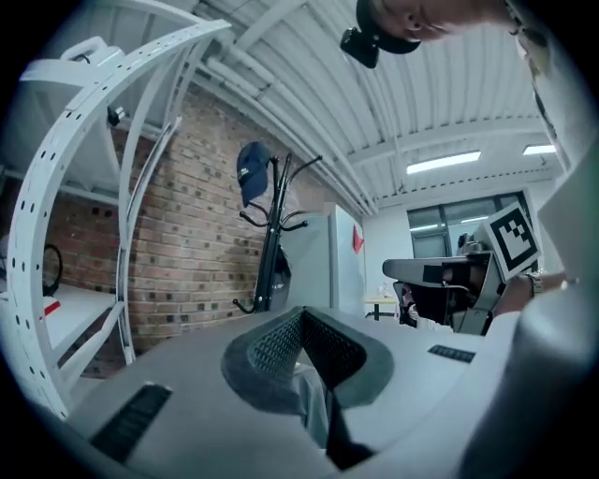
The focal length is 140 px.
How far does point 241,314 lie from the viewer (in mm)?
824

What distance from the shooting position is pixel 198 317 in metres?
0.614

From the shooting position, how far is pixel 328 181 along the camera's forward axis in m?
2.071

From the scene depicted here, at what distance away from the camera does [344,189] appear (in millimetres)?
2267

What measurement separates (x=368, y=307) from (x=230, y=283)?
3126 mm

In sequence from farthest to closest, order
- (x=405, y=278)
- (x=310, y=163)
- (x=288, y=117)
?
(x=288, y=117), (x=310, y=163), (x=405, y=278)

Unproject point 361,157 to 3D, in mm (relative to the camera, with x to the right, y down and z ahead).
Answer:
(891, -1176, 1814)

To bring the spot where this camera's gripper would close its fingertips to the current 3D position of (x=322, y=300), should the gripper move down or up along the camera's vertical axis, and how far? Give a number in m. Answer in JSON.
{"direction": "down", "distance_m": 0.255}

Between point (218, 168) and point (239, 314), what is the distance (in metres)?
0.969

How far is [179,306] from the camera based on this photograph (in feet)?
1.801

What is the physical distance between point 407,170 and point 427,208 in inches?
80.60

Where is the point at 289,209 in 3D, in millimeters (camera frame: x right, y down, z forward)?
(-108, -276, 1339)

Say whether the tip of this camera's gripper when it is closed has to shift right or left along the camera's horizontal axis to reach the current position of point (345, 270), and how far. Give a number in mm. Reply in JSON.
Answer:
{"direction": "right", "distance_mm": 222}

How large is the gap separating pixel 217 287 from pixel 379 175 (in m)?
3.006

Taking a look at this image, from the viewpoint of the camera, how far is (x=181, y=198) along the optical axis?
61.8 cm

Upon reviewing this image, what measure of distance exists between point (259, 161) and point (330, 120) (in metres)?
1.535

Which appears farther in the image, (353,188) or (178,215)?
(353,188)

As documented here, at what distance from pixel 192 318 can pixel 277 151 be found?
59.70 inches

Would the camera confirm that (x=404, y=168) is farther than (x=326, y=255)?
Yes

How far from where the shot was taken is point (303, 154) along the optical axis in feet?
5.086

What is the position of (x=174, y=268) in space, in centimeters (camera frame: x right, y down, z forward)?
(-64.1, 15.9, 56.6)

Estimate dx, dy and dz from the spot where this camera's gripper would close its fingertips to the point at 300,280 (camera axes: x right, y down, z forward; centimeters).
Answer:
(-0.8, 17.6, 63.1)

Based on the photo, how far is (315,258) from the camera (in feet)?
2.336

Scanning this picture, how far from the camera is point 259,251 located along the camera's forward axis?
1013 millimetres

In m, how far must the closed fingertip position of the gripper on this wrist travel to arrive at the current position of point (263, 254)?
0.409

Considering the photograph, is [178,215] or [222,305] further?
[222,305]

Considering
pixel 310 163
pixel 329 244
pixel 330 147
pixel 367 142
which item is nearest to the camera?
pixel 310 163
